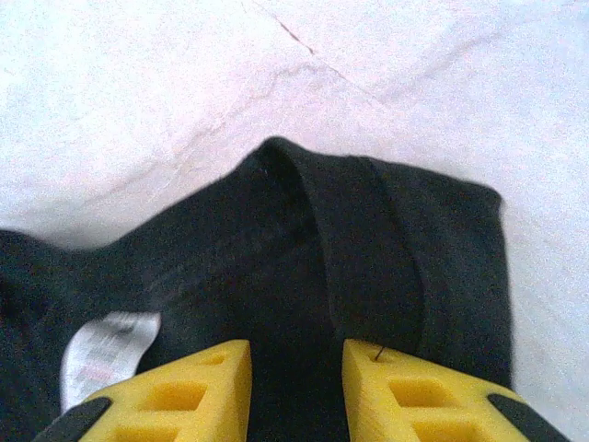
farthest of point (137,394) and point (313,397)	Point (313,397)
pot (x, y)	Not visible
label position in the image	(106,354)
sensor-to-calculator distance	Not in the image
